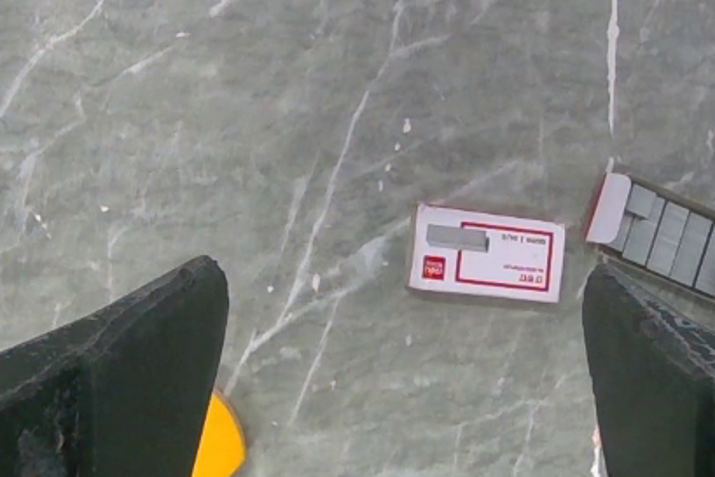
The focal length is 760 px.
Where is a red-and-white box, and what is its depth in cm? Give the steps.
Pixel: (488, 255)
Opposite edges: (414, 246), (561, 264)
Size in the image = √((561 − 414)² + (264 − 246)²) = 148 px
Physical size ≈ 6.7 cm
Depth = focal length × physical size / size in the image = 760 × 6.7 / 148 = 34.4 cm
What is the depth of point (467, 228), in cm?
33.7
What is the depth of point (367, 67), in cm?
35.3
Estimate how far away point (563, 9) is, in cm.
37.5
